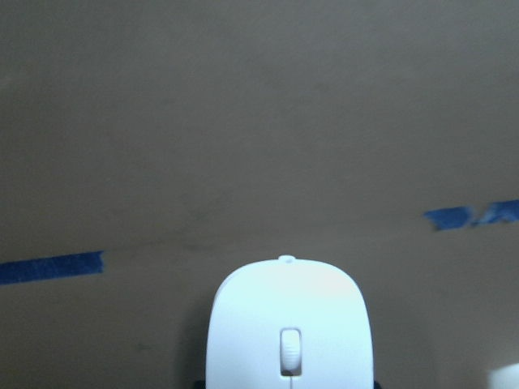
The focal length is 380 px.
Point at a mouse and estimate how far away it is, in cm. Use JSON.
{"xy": [289, 322], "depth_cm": 12.7}
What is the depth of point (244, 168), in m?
0.161
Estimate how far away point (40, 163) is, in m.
0.154
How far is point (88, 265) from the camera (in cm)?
16.4
